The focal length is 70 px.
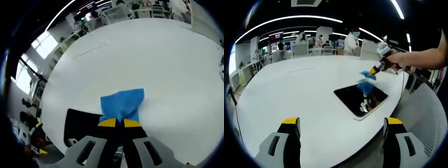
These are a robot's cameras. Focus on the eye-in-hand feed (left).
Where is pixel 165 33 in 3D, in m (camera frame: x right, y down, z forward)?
(0.299, -0.317, 0.282)

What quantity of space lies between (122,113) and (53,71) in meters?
0.863

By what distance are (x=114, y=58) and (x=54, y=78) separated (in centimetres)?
54.4

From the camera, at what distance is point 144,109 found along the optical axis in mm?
161

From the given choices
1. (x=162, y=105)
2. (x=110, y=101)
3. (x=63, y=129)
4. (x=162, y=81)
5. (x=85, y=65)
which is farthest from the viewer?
(x=85, y=65)

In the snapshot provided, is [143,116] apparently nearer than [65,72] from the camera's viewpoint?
Yes

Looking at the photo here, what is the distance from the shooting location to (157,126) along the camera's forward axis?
13.1cm

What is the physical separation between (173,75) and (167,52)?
0.370 feet

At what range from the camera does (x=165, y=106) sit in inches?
5.62

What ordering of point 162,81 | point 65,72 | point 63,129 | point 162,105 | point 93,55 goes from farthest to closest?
point 65,72, point 93,55, point 63,129, point 162,81, point 162,105

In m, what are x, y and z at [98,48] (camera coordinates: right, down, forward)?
(-0.107, -0.224, 0.390)

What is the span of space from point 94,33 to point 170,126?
93.3 cm

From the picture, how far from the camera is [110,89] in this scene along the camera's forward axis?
0.219 m

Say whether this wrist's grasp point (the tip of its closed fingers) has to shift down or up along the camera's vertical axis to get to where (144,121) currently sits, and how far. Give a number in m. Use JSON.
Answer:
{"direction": "down", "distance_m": 0.027}

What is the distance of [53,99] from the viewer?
0.323 metres

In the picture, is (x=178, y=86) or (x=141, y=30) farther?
(x=141, y=30)

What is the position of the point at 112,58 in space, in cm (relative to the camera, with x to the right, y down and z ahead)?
(-1.6, -11.2, 29.0)

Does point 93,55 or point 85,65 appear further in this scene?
point 93,55

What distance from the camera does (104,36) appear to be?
0.468 metres

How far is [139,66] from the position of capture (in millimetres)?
225

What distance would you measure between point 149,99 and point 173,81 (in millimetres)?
94

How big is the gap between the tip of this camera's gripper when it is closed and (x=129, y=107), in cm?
3.0

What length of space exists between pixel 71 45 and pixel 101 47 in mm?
848

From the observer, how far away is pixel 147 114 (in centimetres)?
15.1

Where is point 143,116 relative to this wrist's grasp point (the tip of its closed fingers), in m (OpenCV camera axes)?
(0.052, 0.017, 0.026)

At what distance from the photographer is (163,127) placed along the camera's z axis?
122 mm

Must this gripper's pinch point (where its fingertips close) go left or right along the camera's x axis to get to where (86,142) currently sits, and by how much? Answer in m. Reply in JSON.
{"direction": "left", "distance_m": 0.037}
